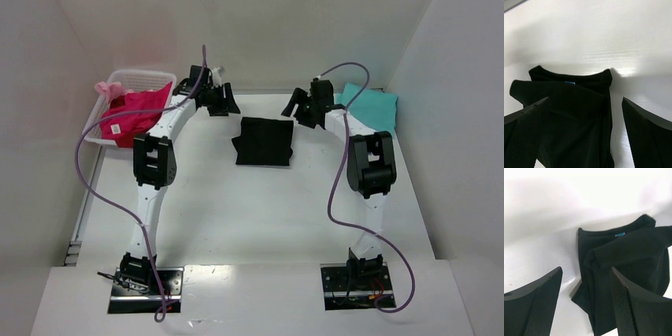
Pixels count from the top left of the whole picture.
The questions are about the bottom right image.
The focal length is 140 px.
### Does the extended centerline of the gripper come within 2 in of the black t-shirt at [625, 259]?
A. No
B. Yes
A

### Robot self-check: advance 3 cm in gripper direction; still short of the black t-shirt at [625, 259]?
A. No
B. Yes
B

